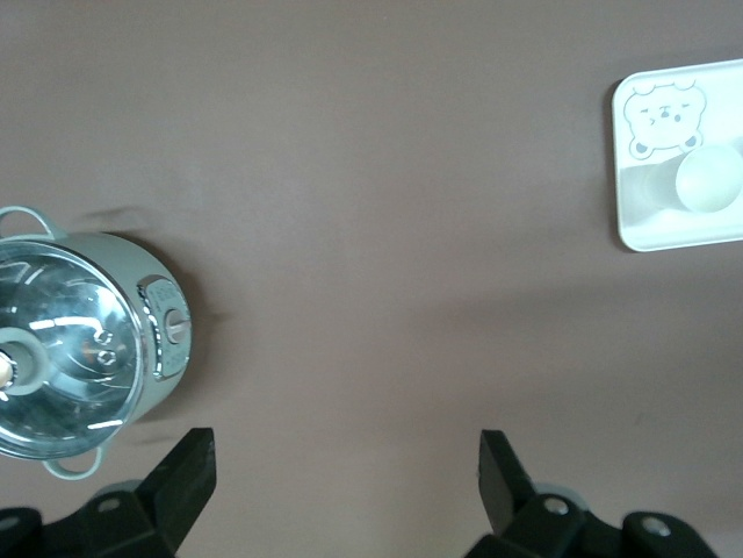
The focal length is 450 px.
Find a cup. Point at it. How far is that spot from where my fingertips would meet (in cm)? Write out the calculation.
Where the fingertips would meet: at (346, 454), depth: about 16.4 cm
Cup: at (700, 180), depth: about 49.7 cm
Ahead = object depth - fingertip depth = 49.7 - 16.4 = 33.3 cm
Right of the fingertips: about 37.3 cm
Down from the fingertips: about -17.7 cm
Total distance = sqrt(ahead^2 + right^2 + down^2) = sqrt(33.3^2 + 37.3^2 + (-17.7)^2) = 53.0 cm
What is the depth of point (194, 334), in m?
0.609
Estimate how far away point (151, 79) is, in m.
0.564
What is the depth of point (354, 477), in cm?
63.4
